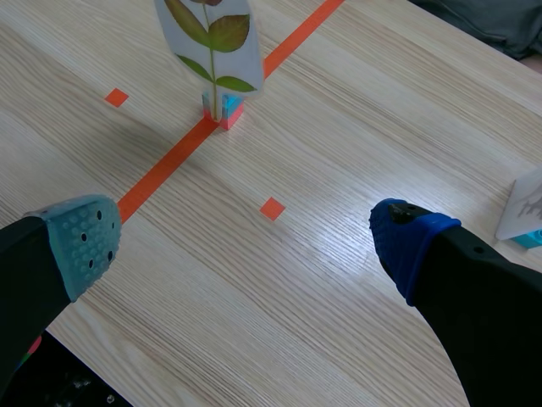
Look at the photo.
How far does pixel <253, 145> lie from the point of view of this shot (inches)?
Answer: 14.6 inches
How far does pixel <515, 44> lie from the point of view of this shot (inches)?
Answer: 21.3 inches
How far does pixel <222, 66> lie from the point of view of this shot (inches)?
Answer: 11.1 inches
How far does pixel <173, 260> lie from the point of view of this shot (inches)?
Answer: 12.4 inches
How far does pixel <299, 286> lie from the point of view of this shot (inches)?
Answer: 12.5 inches
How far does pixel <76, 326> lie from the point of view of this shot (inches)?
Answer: 11.2 inches
